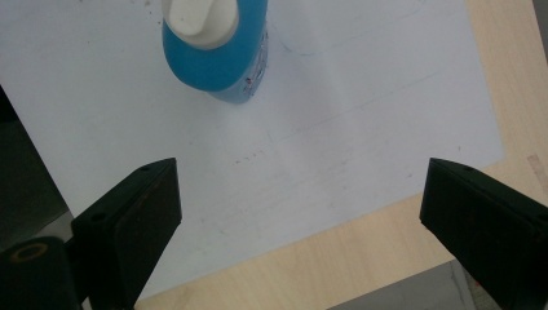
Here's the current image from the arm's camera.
[request] What's the range from the camera to pixel (x=406, y=111)? No need to be exact. Don't use digits.
[reply] thirteen inches
[request] Locate the bottle with one point.
[reply] (x=219, y=49)
[request] Please tell me the depth of pixel (x=250, y=125) as seen from the camera. No need to be exact. Don't use digits.
[reply] thirteen inches
